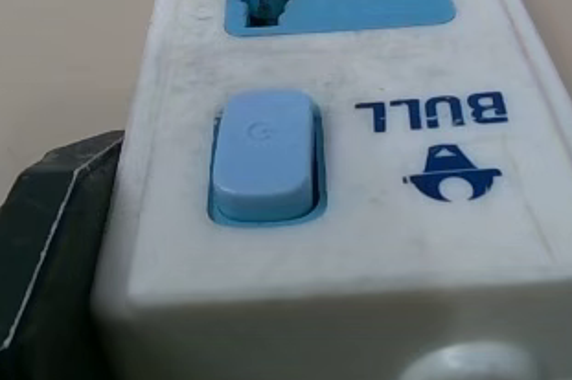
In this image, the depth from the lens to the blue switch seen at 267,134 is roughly 8 cm.
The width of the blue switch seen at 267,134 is 1 cm.
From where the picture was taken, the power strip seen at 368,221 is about 7 cm away.
